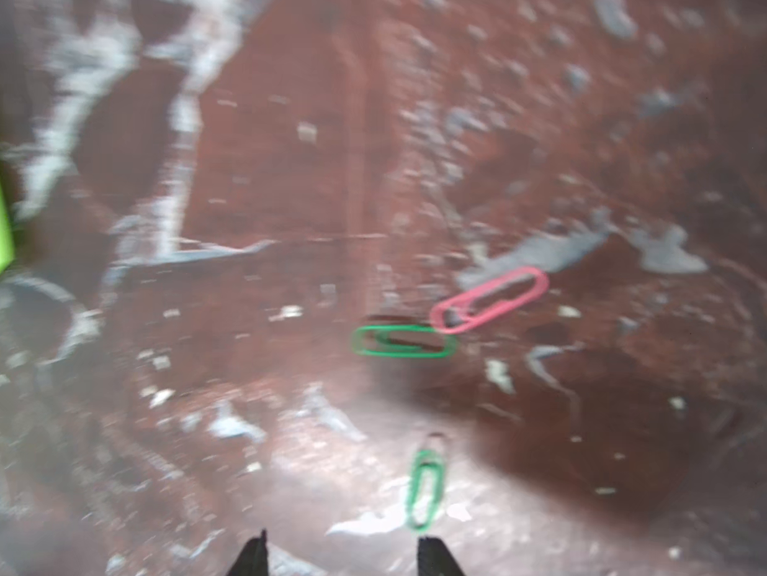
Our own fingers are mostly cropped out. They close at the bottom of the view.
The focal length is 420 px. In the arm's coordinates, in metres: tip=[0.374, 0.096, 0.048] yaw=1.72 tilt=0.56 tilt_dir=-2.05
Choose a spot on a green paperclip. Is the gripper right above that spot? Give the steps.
Green paperclip: pixel (426, 491)
Where the gripper would land: (398, 484)
Gap right in the picture ~ 0.009 m
Gap up in the picture ~ 0.001 m
Picture right, in the arm's axes = (cos(yaw), sin(yaw)) = (cos(1.72), sin(1.72)) = (-0.149, 0.989)
Picture up, in the arm's axes = (-sin(yaw), cos(yaw)) = (-0.989, -0.149)
Move = gap right * picture right + gap up * picture up = 0.009 * (-0.149, 0.989) + 0.001 * (-0.989, -0.149) = (-0.002, 0.009) m
New position = tip + move = (0.374, 0.096) + (-0.002, 0.009) = (0.372, 0.105) m
Length of the move = sqrt((-0.002)**2 + 0.009**2) = 0.009 m
Lined up (within 0.02 m)? 0.009 < 0.02, so yes
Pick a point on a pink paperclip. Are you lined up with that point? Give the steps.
Pink paperclip: pixel (491, 298)
Where the gripper would land: (398, 484)
Gap right in the picture ~ 0.024 m
Gap up in the picture ~ 0.055 m
Picture right, in the arm's axes = (cos(yaw), sin(yaw)) = (cos(1.72), sin(1.72)) = (-0.149, 0.989)
Picture up, in the arm's axes = (-sin(yaw), cos(yaw)) = (-0.989, -0.149)
Move = gap right * picture right + gap up * picture up = 0.024 * (-0.149, 0.989) + 0.055 * (-0.989, -0.149) = (-0.058, 0.016) m
New position = tip + move = (0.374, 0.096) + (-0.058, 0.016) = (0.316, 0.112) m
Length of the move = sqrt((-0.058)**2 + 0.016**2) = 0.060 m
Lined up (within 0.02 m)? 0.060 >= 0.02, so no
